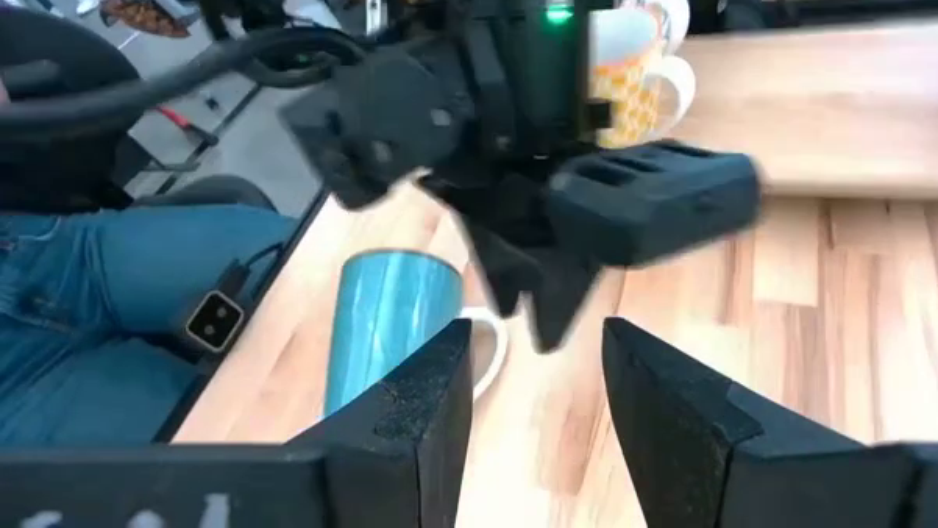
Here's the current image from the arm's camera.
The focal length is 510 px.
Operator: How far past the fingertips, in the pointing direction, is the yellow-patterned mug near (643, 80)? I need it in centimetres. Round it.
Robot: Along where the gripper points, the separation between its tips and the yellow-patterned mug near (643, 80) is 26 cm.
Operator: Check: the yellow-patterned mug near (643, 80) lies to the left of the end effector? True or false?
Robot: False.
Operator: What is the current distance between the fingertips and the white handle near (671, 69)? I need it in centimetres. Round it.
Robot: The straight-line distance between the gripper tips and the white handle near (671, 69) is 28 cm.
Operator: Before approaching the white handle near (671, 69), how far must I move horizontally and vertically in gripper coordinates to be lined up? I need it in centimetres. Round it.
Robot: To center the white handle near (671, 69) on the tool axis, the gripper moves 10 cm right and 5 cm up.
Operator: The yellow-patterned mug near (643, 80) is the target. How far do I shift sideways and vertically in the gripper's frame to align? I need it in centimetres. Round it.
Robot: Aligning the claw with the yellow-patterned mug near (643, 80) in the tool frame takes 9 cm right and 4 cm up.
